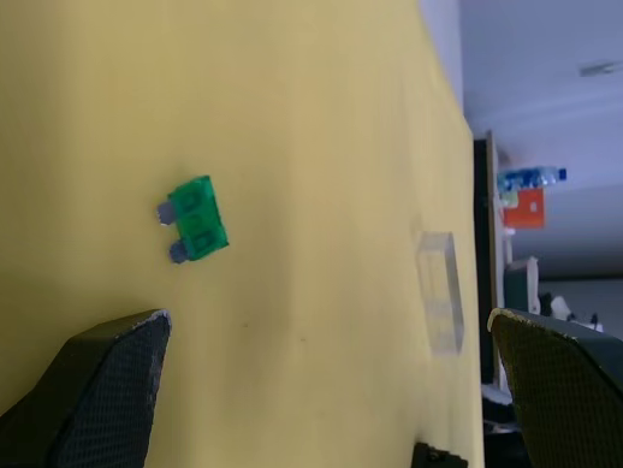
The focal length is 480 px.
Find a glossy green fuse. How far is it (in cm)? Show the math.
Location: (199, 217)
Edges: (180, 184), (202, 258)
Size in pixels = √((202 − 180)² + (258 − 184)²) = 77 px
Actual size ≈ 1.8 cm
Depth = focal length × actual size / size in pixels = 480 × 1.8 / 77 = 11.2 cm
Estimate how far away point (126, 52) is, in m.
0.10
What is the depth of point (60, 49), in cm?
8.6
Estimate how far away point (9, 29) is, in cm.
7.8
